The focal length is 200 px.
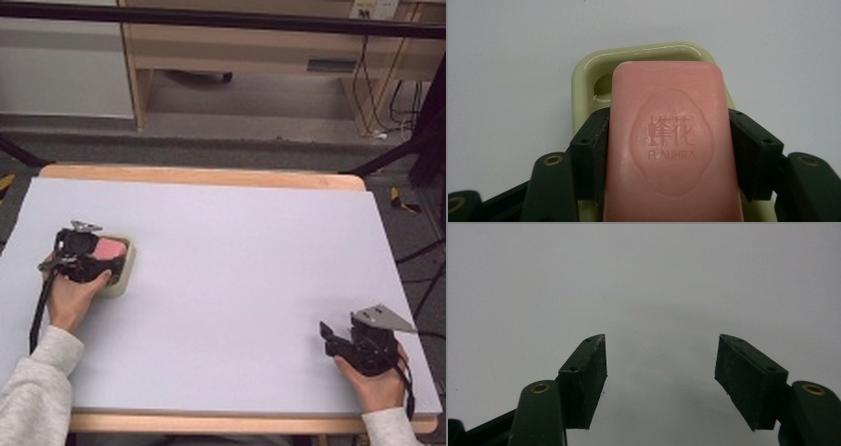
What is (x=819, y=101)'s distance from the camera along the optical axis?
0.148 m

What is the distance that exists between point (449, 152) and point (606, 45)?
0.415 feet

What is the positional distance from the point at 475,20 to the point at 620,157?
0.640 ft

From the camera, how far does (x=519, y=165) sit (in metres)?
0.122

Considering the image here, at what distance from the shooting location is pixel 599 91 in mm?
126

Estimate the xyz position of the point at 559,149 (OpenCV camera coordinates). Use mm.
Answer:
(-54, 24, 127)

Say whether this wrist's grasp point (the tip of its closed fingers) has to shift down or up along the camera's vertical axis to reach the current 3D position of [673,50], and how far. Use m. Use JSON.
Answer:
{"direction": "up", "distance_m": 0.045}

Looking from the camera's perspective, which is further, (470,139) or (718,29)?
(718,29)

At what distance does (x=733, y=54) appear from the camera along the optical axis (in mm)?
164

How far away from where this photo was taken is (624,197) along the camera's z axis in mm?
67

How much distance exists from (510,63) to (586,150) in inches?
5.25

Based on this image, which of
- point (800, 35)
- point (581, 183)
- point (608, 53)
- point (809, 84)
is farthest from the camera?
point (800, 35)

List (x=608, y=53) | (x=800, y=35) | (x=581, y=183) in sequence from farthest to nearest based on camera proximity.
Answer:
(x=800, y=35), (x=608, y=53), (x=581, y=183)

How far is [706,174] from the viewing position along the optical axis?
6.8 centimetres

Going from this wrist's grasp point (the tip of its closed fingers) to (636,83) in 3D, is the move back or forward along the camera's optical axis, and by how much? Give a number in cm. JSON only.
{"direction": "back", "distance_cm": 3.4}

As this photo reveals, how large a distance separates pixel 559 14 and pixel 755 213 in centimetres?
20.1

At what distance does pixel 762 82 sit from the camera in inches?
6.04

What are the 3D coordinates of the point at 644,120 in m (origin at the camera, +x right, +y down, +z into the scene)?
(0.000, 0.003, 0.074)

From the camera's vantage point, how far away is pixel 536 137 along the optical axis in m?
0.130

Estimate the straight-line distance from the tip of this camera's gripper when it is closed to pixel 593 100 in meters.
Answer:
0.042

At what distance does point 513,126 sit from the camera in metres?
0.133

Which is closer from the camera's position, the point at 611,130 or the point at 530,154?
the point at 611,130

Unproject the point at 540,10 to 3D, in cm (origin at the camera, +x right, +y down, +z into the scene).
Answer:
(-9.4, -9.1, 18.0)

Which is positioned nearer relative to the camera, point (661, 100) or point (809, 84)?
point (661, 100)

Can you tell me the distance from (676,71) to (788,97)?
11.4cm

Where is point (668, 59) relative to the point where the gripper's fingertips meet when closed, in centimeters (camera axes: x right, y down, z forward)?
(0.5, -4.0, 1.5)

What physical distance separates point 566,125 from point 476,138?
0.190 ft
